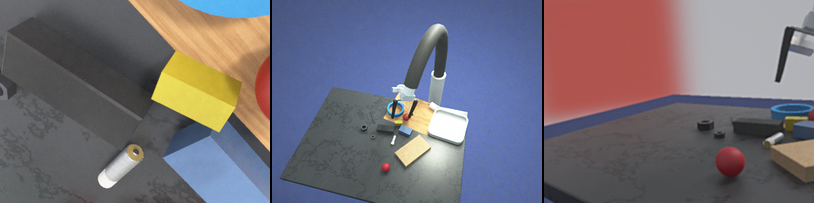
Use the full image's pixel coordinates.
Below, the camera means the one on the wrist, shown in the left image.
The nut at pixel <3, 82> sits 23.5 cm from the camera.
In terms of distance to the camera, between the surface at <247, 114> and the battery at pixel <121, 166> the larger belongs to the battery at pixel <121, 166>.
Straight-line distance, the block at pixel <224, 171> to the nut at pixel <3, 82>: 16.6 cm.
